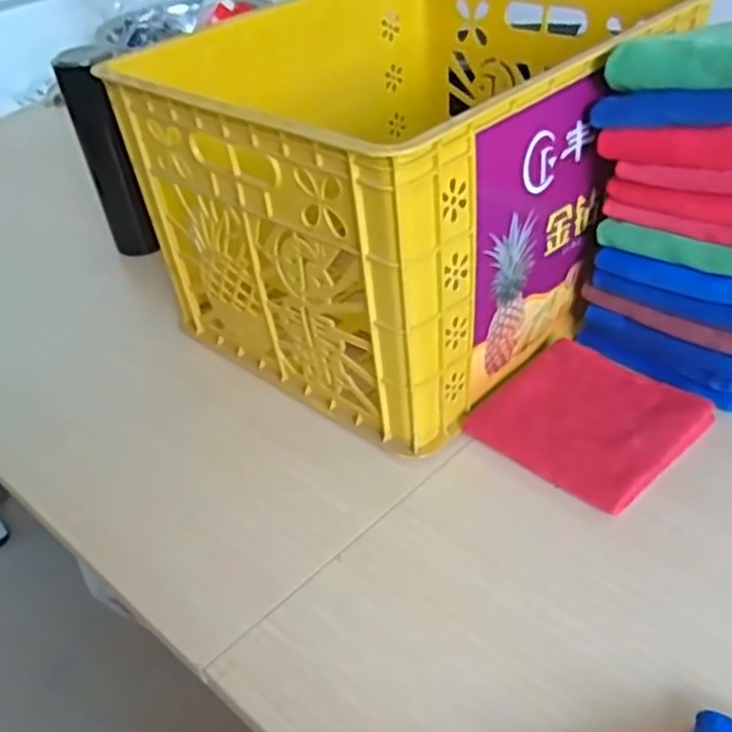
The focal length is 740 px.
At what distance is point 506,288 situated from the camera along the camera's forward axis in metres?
0.66

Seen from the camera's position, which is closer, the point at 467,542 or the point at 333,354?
the point at 467,542

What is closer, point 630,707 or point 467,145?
point 630,707

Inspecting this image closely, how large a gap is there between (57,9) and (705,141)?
1531 millimetres

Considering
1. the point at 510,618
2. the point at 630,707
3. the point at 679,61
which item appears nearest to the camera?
the point at 630,707

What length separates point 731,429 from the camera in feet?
2.20

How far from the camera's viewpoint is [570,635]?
512 millimetres

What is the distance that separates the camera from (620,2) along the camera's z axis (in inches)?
34.34

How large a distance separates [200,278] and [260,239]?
6.19 inches

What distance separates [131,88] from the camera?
70.1 centimetres

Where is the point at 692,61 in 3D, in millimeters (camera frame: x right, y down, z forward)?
(243, -223, 576)

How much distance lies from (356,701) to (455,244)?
1.138ft

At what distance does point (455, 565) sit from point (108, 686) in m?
1.85

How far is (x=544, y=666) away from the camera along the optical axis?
1.615ft

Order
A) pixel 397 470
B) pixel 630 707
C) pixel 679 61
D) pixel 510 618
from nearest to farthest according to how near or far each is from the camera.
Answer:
pixel 630 707
pixel 510 618
pixel 679 61
pixel 397 470

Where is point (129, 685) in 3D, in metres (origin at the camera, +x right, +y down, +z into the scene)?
(-0.681, 0.925, 2.066)

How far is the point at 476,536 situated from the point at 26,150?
1623 millimetres

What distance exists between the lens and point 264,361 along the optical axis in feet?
2.62

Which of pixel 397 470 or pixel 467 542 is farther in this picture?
pixel 397 470

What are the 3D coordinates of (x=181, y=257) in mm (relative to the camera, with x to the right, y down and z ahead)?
(-198, -113, 821)

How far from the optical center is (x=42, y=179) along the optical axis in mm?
1865

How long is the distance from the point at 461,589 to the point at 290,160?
0.35 m

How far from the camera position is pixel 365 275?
586 mm
